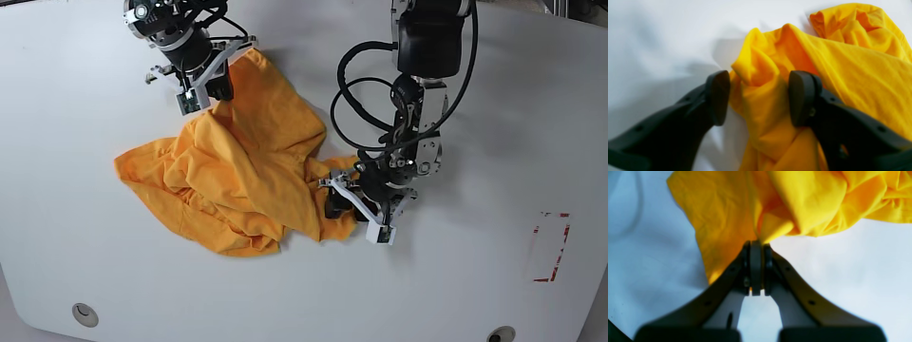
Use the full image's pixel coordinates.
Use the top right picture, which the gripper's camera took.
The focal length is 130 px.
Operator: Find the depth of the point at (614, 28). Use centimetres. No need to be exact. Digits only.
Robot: 10
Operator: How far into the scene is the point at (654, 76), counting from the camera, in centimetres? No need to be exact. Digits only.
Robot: 10
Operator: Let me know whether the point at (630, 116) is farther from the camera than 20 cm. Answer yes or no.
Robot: No.
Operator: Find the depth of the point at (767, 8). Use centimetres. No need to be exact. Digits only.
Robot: 15
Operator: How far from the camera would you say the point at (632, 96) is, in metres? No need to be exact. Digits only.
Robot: 0.10
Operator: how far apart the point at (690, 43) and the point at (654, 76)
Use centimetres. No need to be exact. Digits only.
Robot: 4
